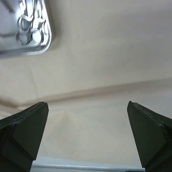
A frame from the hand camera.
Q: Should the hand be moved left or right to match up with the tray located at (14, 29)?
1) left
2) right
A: 1) left
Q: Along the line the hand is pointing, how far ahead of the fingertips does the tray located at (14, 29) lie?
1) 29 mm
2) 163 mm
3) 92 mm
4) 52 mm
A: 2) 163 mm
